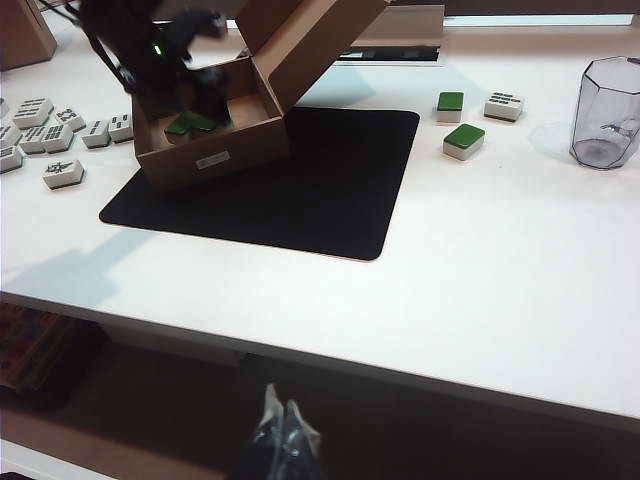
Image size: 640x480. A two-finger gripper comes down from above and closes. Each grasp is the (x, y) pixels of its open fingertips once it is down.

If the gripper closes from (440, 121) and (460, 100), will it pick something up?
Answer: Yes

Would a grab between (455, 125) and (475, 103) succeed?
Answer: No

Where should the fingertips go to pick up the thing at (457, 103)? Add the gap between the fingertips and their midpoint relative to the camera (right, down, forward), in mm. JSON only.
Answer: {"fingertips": [[430, 110], [469, 110]], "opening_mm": 53, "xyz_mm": [175, -181, 644]}

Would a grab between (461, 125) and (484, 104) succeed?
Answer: No

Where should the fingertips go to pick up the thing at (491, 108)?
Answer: [[473, 111], [531, 111]]

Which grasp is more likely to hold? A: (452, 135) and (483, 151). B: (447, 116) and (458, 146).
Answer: A

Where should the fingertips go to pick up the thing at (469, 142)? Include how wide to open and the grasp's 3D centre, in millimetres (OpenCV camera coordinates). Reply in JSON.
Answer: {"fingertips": [[448, 130], [487, 158]], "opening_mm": 77, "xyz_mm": [182, -122, 587]}

